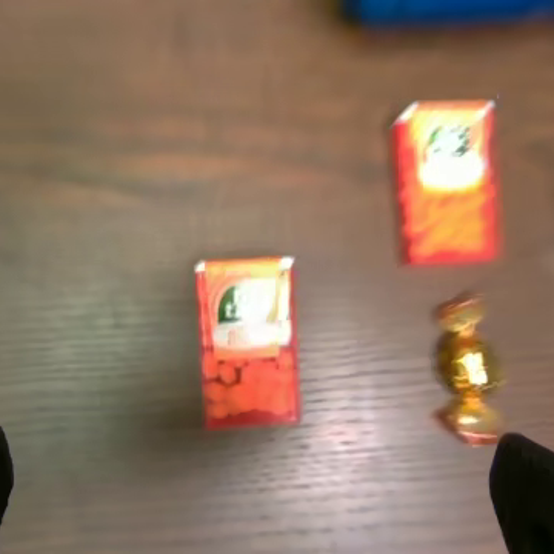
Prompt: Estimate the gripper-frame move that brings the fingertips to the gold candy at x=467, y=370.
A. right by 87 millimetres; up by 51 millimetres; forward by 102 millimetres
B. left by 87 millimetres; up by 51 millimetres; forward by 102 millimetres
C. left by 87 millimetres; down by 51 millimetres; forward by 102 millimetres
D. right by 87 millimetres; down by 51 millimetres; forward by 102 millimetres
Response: D

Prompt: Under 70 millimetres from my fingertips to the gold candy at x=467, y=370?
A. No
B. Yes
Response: A

